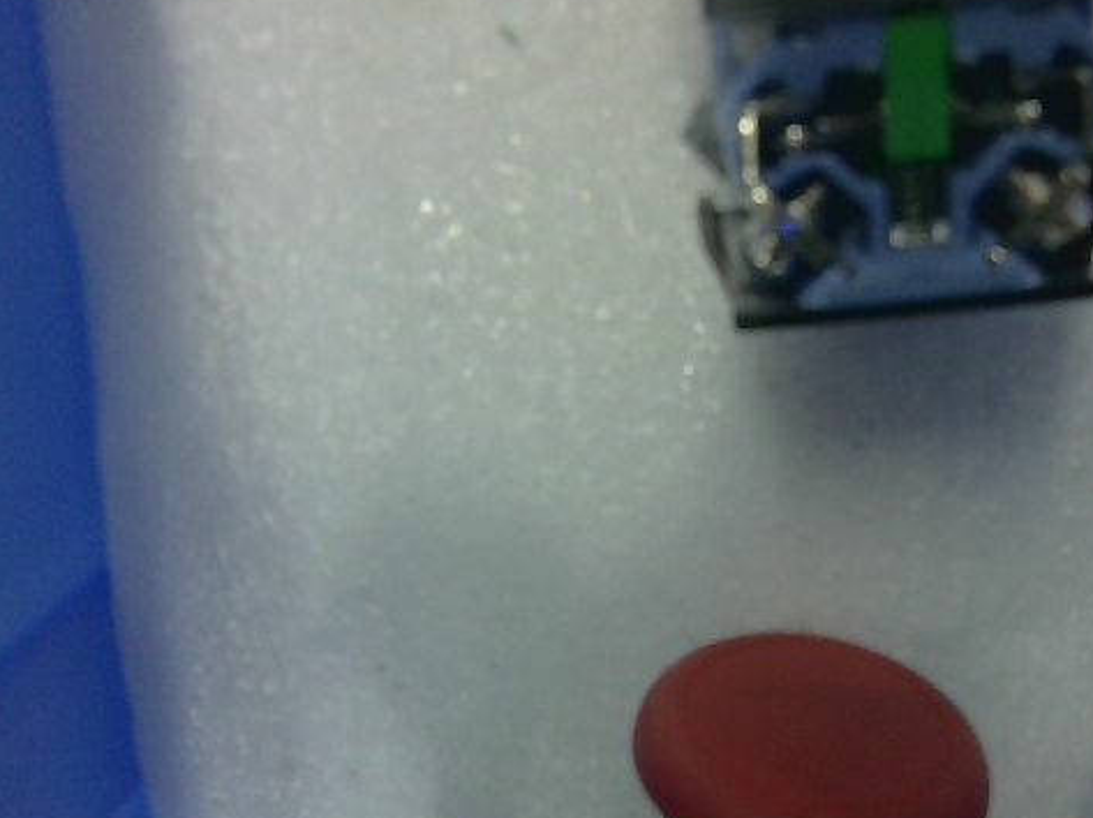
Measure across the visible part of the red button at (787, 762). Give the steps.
Real size ≈ 4.2 cm
Endpoints: (636, 762), (985, 762)
Apparent size = 985 − 636 = 349 px
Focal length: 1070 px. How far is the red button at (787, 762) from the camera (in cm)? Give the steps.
Depth = focal length × real size / apparent size = 1070 × 4.2 / 349 = 12.9 cm
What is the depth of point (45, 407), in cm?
12.3
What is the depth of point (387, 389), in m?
0.129
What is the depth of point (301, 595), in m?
0.138
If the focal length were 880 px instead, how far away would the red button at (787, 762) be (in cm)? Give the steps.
Depth = focal length × real size / apparent size = 880 × 4.2 / 349 = 10.6 cm
